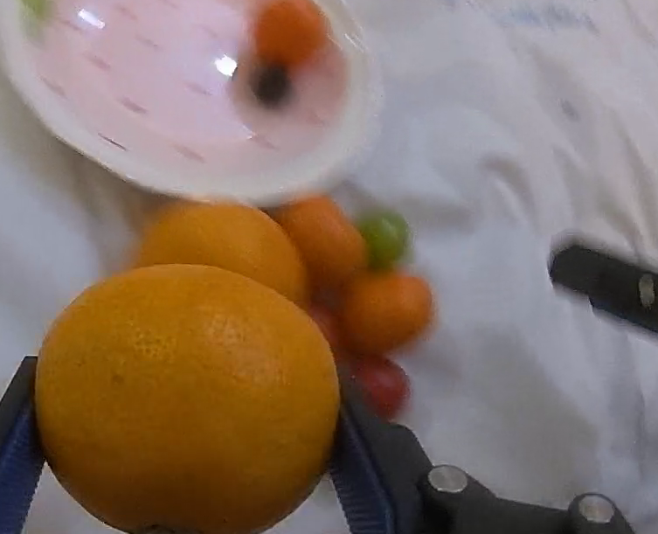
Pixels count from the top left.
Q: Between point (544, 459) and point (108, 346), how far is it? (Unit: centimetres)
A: 23.4 centimetres
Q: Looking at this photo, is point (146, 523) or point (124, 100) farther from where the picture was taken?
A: point (124, 100)
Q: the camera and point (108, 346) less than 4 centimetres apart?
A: nope
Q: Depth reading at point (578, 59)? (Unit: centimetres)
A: 40.2 centimetres
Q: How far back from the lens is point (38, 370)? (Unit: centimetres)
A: 8.8 centimetres
